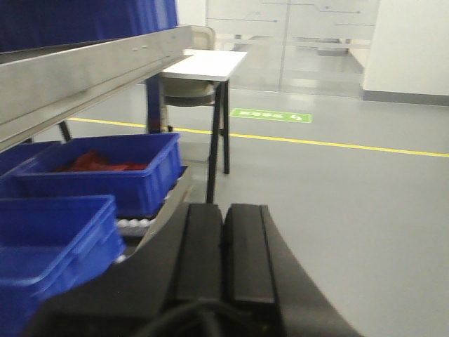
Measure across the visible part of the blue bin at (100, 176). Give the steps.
Actual size ≈ 52.9 cm
Edge pixels: (16, 180), (179, 173)
Size in pixels = sqrt((179 - 16)^2 + (180 - 173)^2) = 163 px
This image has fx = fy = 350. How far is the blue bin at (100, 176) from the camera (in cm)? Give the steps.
Distance = focal length * actual size / size in pixels = 350 * 52.9 / 163 = 113.6 cm
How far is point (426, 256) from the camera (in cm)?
167.6
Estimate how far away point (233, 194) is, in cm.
218.0
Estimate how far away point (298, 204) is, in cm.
206.3
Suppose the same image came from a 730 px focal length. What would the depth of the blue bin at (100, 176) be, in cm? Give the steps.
Distance = focal length * actual size / size in pixels = 730 * 52.9 / 163 = 236.9 cm
